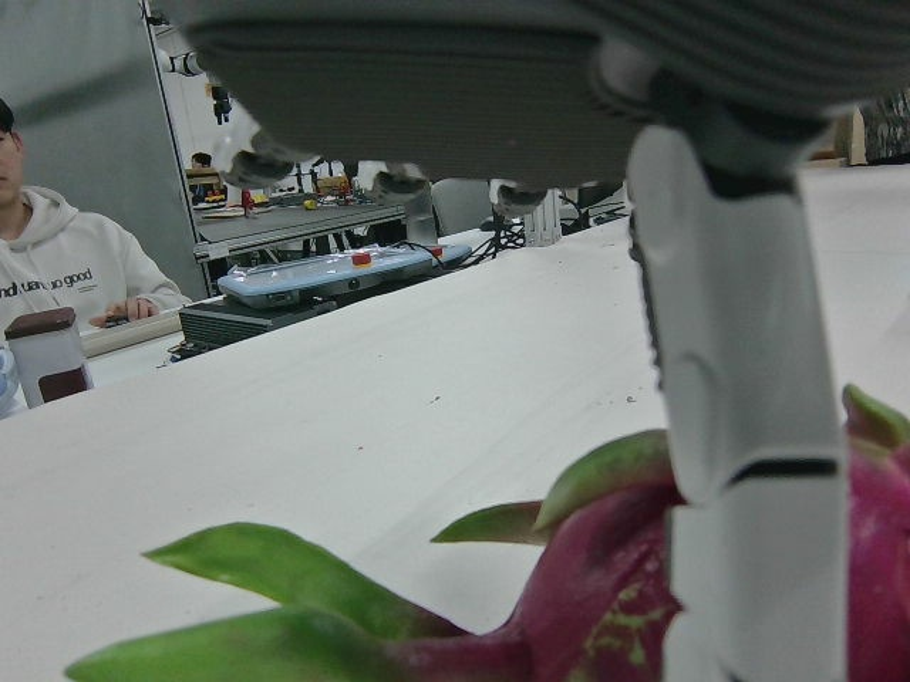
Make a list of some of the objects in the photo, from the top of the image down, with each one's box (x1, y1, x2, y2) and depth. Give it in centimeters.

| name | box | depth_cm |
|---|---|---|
| light blue plastic device | [218, 244, 471, 308] | 91.6 |
| white brown container | [6, 307, 92, 408] | 65.9 |
| red dragon fruit | [67, 386, 910, 682] | 12.5 |

